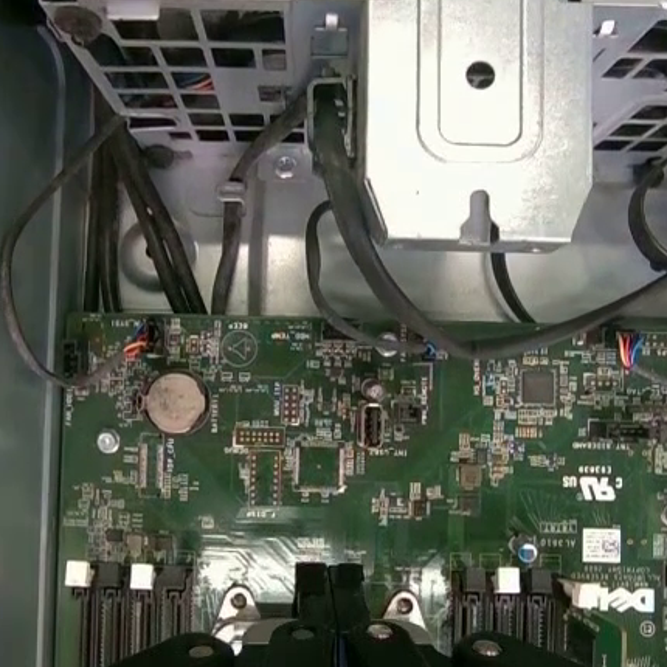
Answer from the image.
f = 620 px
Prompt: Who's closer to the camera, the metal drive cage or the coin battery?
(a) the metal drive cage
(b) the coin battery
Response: (a) the metal drive cage

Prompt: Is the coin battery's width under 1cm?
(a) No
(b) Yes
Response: (a) No

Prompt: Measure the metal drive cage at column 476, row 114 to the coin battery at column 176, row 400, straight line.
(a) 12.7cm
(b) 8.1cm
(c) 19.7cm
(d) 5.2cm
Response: (a) 12.7cm

